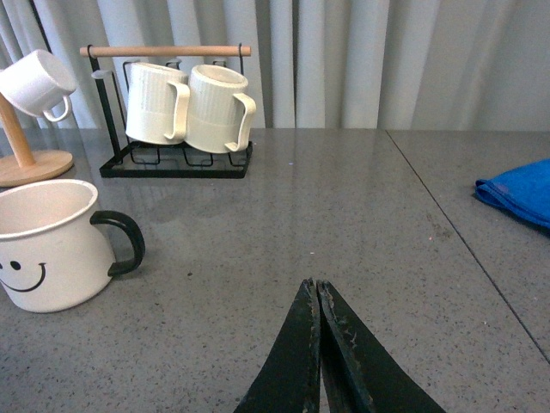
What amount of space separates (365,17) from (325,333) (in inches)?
26.60

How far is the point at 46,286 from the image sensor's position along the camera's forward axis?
0.27 m

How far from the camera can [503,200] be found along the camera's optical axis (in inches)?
16.36

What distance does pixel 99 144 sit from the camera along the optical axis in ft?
2.13

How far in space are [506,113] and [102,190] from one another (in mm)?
795

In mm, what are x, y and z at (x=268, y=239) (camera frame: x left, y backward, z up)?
(8, -376, -31)

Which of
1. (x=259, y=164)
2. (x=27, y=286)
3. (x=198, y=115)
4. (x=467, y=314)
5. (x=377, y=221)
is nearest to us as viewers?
(x=27, y=286)

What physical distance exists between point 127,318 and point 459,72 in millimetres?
733

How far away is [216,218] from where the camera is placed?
41.4cm

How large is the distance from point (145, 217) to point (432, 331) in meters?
0.33

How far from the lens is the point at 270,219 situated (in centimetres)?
40.9

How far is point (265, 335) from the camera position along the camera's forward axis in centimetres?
26.7

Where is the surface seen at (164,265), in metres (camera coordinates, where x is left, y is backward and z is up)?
(0.110, -0.339, -0.054)

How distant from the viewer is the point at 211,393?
227 mm

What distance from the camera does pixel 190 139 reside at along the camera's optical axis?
463mm

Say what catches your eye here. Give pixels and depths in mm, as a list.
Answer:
- blue cloth (520, 194): 412 mm

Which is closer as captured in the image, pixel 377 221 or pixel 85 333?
pixel 85 333

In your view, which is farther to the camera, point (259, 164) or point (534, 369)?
point (259, 164)
